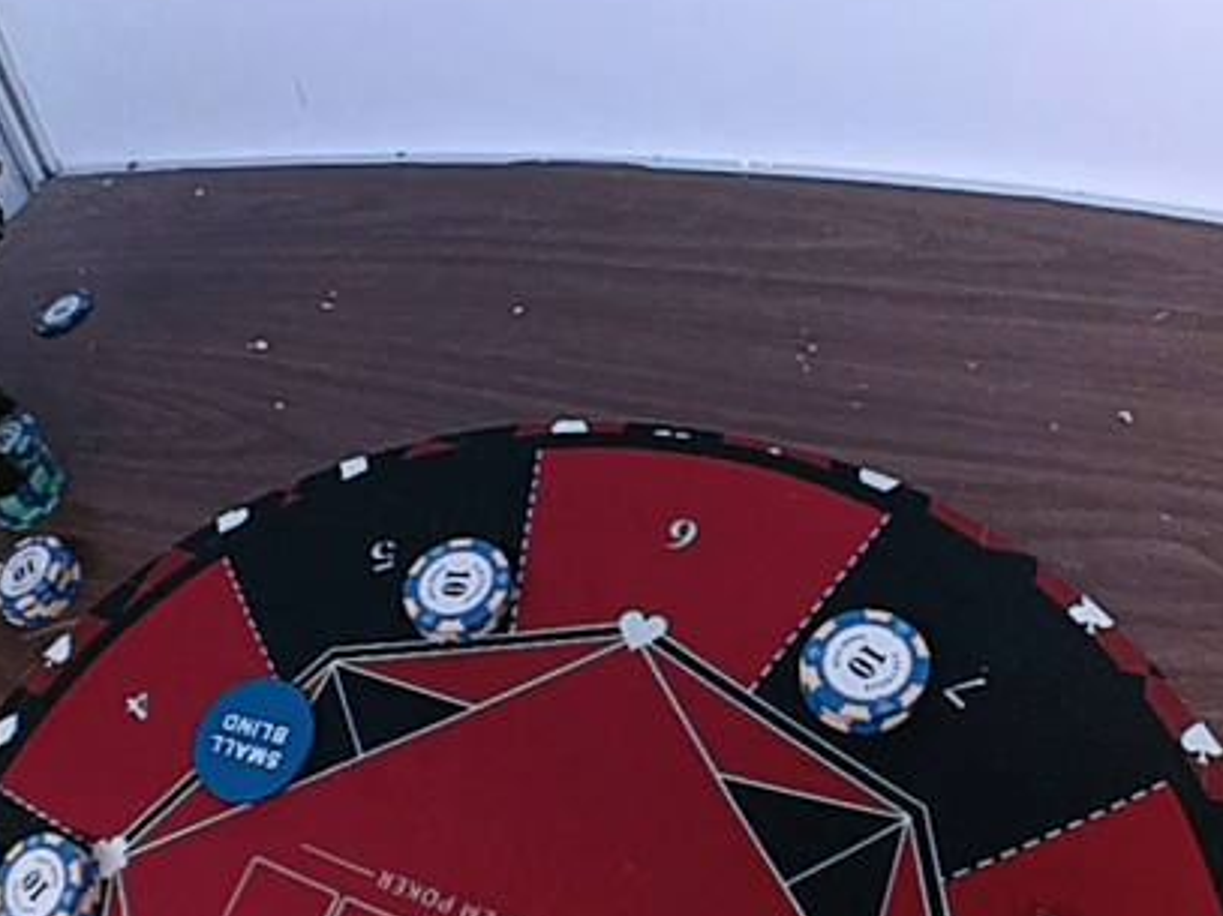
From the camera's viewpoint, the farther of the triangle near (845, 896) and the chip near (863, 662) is the chip.
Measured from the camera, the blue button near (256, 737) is 31.4 centimetres away.
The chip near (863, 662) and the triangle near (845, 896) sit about 7.6 centimetres from each other.
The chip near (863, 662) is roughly 4.1 centimetres across.
